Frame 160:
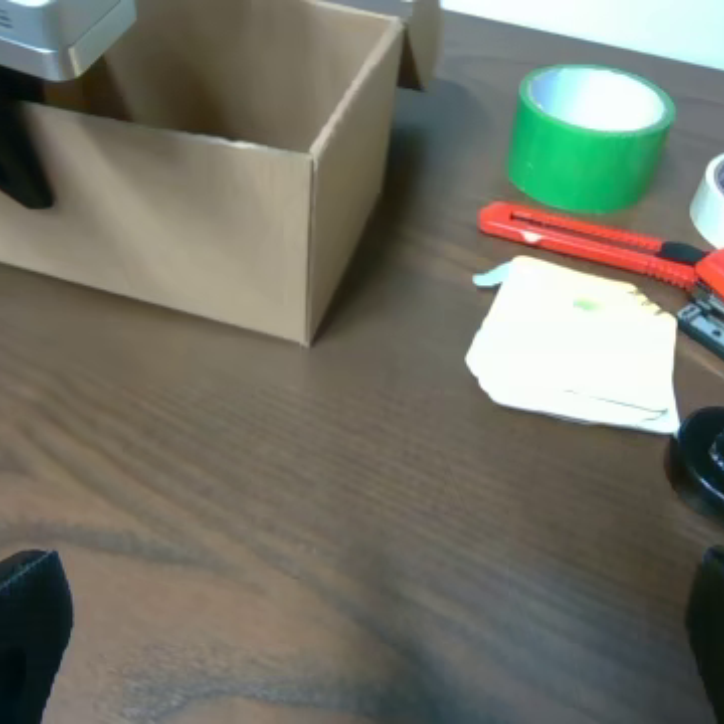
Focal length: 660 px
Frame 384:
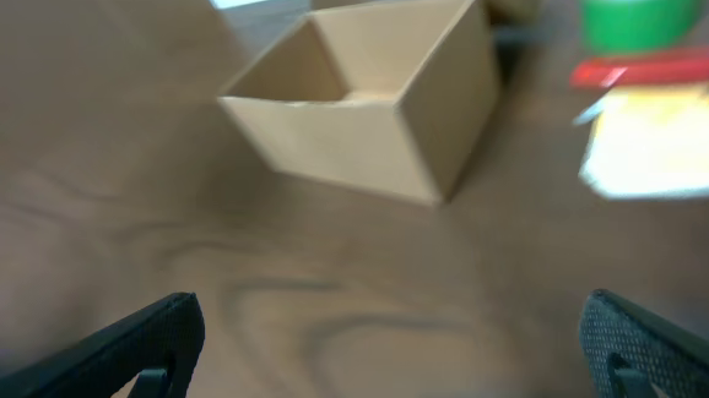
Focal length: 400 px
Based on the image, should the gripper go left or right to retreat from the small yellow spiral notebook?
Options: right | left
left
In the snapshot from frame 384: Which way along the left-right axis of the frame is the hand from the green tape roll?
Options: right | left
left
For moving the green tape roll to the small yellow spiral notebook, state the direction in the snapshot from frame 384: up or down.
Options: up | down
down
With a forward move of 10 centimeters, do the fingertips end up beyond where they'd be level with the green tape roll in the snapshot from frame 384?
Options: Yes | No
No
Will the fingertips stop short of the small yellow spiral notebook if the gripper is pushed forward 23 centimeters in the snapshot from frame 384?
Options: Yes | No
No
